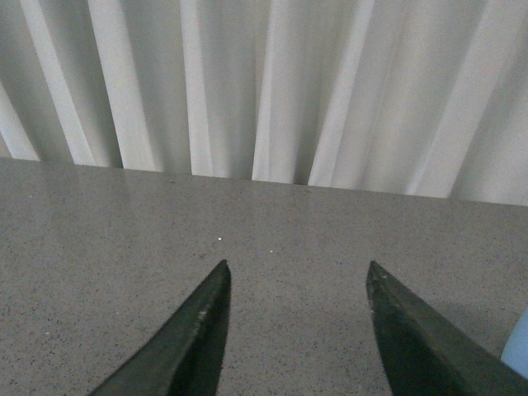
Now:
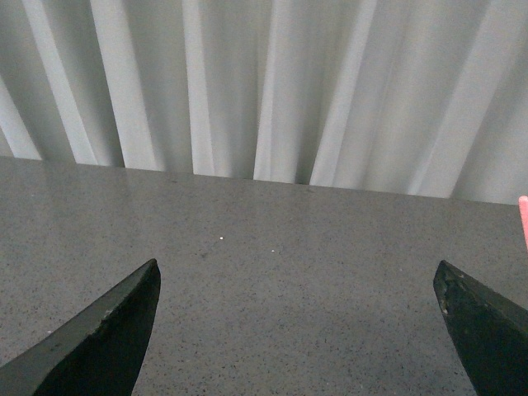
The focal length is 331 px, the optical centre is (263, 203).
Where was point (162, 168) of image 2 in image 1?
[160, 169]
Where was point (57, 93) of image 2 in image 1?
[55, 94]
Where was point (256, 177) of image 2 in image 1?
[254, 178]
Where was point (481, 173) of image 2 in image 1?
[479, 173]
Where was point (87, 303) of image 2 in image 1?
[85, 304]
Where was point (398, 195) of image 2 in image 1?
[397, 195]
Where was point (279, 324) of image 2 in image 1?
[277, 325]
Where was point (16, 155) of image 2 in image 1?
[14, 156]
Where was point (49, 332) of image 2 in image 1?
[46, 333]
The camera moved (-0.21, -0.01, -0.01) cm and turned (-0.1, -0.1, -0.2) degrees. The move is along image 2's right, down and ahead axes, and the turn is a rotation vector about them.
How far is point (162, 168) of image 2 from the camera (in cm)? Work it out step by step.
Same point in image 1: (160, 169)
Lens distortion: small
Without the rotation = (160, 169) rotated by (0.1, 0.1, 0.2) degrees = (161, 168)
Shift in x = 161 - 162 = -1 px, too small to triangulate
Depth by eye ≈ 72.6 cm
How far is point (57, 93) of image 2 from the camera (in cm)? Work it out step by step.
Same point in image 1: (55, 94)
Lens distortion: small
Without the rotation = (55, 94) rotated by (0.1, 0.1, 0.2) degrees = (56, 93)
Shift in x = 56 - 57 = -1 px, too small to triangulate
Depth by eye ≈ 63.9 cm
